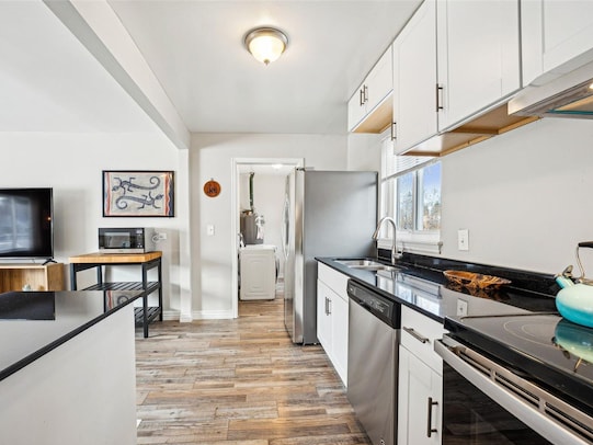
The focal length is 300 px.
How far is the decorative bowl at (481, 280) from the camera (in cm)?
137.8
